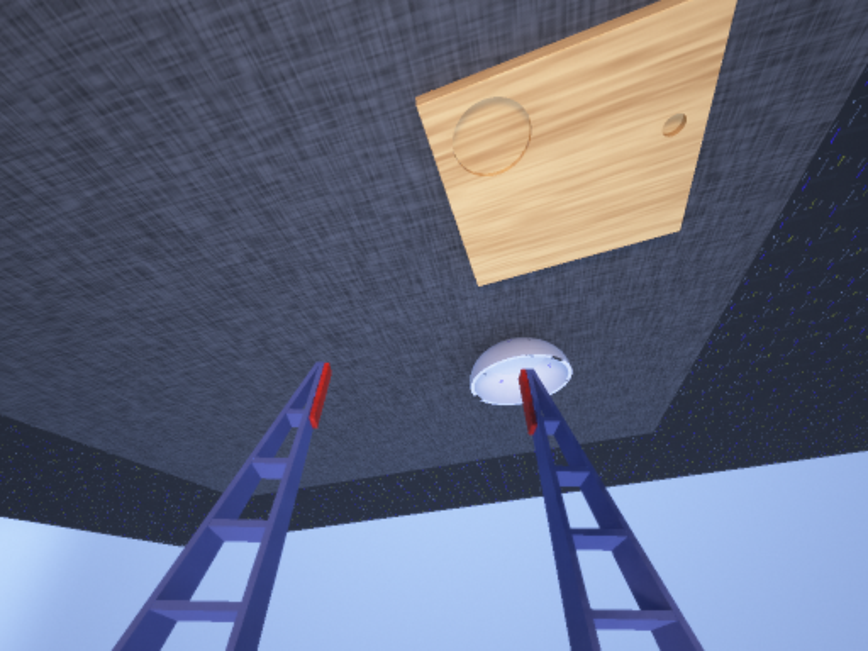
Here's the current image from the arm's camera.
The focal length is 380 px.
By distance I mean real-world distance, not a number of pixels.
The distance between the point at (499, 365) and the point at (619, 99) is 0.254 m.
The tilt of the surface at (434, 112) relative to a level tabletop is 0 degrees.
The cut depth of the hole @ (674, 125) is 0.004 m.
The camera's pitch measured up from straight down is 52 degrees.
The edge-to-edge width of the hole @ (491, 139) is 0.041 m.
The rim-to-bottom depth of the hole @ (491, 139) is 0.003 m.
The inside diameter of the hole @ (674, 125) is 0.012 m.
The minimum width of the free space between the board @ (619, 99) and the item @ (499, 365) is 0.075 m.
